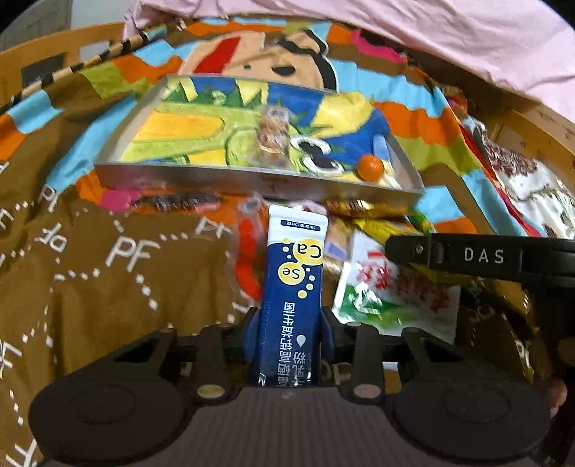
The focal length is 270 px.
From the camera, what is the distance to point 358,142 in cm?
35.7

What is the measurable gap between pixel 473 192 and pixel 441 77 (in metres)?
0.503

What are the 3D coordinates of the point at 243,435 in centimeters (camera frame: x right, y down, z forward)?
(-1.0, 3.8, 4.5)

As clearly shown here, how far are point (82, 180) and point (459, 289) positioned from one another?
1.162 ft

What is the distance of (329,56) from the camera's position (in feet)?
1.407

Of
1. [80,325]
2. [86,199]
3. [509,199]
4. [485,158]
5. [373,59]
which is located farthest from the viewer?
[373,59]

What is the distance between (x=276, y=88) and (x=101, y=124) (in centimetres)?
27.4

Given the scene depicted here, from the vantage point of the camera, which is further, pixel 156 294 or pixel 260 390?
pixel 156 294

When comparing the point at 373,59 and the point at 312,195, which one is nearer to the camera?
the point at 312,195

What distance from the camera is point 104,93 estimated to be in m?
0.273

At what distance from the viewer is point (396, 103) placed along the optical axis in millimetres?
419

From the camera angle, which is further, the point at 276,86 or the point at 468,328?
the point at 276,86

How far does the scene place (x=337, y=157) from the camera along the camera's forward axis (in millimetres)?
323

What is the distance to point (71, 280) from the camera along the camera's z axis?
0.120m

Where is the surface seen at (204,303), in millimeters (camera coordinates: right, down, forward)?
(-53, 33, 157)

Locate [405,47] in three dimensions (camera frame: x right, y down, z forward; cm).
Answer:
(29.8, -52.2, 49.2)

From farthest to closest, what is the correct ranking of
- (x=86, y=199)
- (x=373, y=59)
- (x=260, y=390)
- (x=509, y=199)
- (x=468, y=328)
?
(x=373, y=59)
(x=509, y=199)
(x=86, y=199)
(x=468, y=328)
(x=260, y=390)

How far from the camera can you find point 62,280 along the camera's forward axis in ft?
0.382

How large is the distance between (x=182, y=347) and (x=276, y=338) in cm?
5.8

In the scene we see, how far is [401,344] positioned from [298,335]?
6.1cm

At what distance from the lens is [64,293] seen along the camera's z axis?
0.366ft

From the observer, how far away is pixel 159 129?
29.5cm

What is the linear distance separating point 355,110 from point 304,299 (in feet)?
1.215
